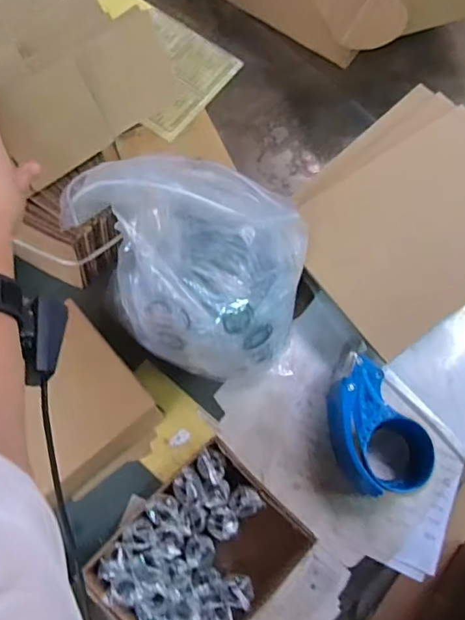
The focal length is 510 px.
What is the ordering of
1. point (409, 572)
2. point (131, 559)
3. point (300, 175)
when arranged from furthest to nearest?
point (300, 175)
point (409, 572)
point (131, 559)

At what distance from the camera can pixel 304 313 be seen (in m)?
0.646

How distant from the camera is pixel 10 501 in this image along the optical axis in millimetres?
261

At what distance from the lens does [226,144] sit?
0.723 m

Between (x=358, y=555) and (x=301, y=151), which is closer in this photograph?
(x=358, y=555)

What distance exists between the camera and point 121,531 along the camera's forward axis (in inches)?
18.95

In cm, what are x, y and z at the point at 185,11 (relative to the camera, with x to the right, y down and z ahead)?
(-7.0, -44.9, 80.1)

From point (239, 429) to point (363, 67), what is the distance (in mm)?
567

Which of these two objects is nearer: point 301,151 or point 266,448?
point 266,448

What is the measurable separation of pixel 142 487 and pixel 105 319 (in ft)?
0.653

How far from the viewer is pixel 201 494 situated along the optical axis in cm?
49.2

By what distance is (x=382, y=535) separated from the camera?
55.9cm

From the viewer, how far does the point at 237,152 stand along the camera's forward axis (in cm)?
71.7

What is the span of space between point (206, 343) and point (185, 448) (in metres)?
0.155

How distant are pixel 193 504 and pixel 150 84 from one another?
1.551 feet

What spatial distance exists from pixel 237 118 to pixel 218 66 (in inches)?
3.55

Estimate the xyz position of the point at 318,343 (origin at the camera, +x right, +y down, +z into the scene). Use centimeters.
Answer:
(10.6, 4.2, 62.9)

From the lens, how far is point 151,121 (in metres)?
0.731

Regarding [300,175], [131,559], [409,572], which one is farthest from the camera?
[300,175]

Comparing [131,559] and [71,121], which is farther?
[71,121]

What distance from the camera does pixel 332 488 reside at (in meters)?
0.573

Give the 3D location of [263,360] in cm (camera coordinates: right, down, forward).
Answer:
(3.5, 5.9, 58.3)

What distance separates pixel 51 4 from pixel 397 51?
47.7 cm
